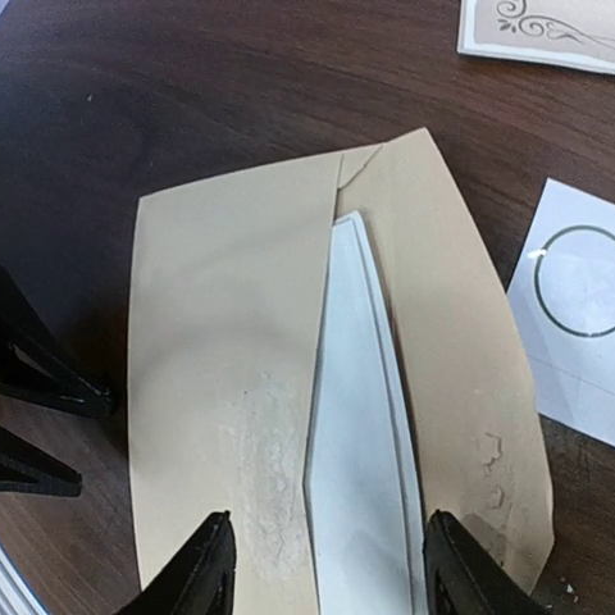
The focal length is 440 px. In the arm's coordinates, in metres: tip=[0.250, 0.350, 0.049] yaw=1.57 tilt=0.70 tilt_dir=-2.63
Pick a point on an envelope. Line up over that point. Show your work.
Envelope: at (232, 246)
Spot straight below the gripper: (370, 502)
Offset right in the image ≈ -0.048 m
Offset up in the image ≈ 0.086 m
Image right, in the arm's axes = (cos(yaw), sin(yaw)) = (cos(1.57), sin(1.57)) = (0.001, 1.000)
Image up, in the arm's axes = (-sin(yaw), cos(yaw)) = (-1.000, 0.001)
Move = offset right × image right + offset up × image up = -0.048 × (0.001, 1.000) + 0.086 × (-1.000, 0.001) = (-0.086, -0.048) m
New position = tip + move = (0.250, 0.350) + (-0.086, -0.048) = (0.164, 0.302) m
Distance to move = √((-0.086)² + (-0.048)²) = 0.098 m
Already lined up (within 0.02 m)? 0.098 ≥ 0.02, so no
